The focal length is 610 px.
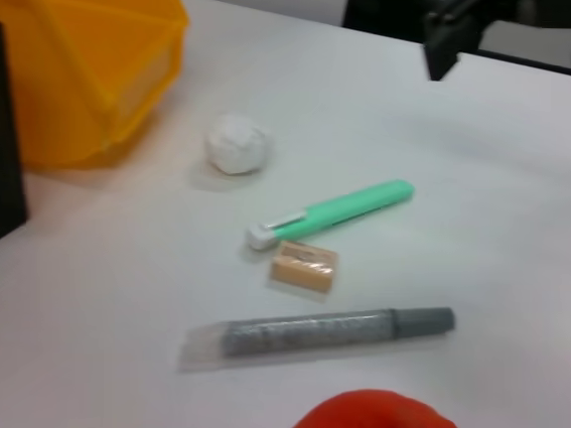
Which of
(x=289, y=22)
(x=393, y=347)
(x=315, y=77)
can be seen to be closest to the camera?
(x=393, y=347)

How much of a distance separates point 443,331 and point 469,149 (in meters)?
0.202

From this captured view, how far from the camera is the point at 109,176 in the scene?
373mm

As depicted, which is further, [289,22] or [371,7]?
[371,7]

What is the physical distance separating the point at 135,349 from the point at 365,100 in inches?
12.26

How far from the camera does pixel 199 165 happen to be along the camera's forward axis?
39.6 centimetres

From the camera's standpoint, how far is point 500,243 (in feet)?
1.226

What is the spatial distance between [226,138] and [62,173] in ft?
0.328

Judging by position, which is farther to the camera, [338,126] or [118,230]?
[338,126]

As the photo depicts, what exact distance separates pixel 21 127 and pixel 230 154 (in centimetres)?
12.2

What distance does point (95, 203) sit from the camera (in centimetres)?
35.0

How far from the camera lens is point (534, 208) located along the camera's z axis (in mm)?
409

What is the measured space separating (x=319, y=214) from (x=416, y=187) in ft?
0.297

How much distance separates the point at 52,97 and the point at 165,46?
0.301 feet

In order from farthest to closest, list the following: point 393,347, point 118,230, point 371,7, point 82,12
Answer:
point 371,7, point 82,12, point 118,230, point 393,347

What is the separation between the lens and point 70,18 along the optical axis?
0.442 m

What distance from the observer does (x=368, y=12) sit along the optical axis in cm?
158.3

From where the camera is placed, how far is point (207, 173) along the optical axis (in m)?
0.390

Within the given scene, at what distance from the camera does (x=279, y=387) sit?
0.266 metres

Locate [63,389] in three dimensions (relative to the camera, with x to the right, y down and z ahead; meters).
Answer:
(-0.090, 0.071, 0.251)

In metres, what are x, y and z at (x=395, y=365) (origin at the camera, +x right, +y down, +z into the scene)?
(0.051, 0.070, 0.286)

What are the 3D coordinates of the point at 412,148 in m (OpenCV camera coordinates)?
(0.093, -0.048, 0.452)

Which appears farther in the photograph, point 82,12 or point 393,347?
point 82,12
